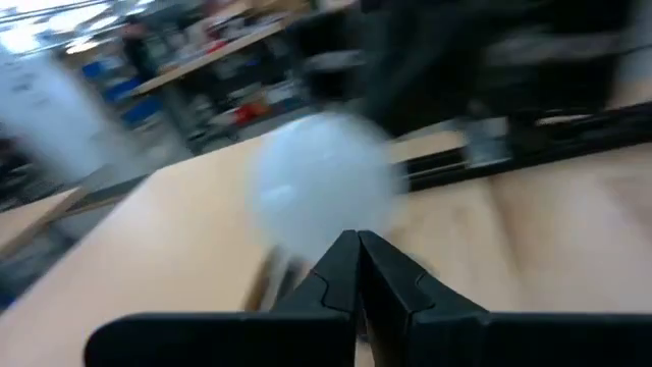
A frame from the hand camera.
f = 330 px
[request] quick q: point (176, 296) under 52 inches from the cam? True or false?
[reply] True
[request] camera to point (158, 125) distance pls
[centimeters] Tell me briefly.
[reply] The camera sees point (158, 125) at a depth of 479.7 centimeters.
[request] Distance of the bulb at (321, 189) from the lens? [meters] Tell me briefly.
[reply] The bulb at (321, 189) lies at roughly 0.127 meters from the camera.
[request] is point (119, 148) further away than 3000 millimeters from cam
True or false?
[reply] True
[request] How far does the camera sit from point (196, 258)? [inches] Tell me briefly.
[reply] The z-distance from the camera to point (196, 258) is 25.6 inches.
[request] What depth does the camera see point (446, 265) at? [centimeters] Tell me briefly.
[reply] The z-distance from the camera to point (446, 265) is 41.1 centimeters.
